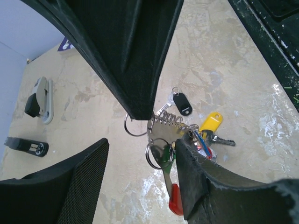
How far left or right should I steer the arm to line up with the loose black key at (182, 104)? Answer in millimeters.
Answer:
right: 63mm
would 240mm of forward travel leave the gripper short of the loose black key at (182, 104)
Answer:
no
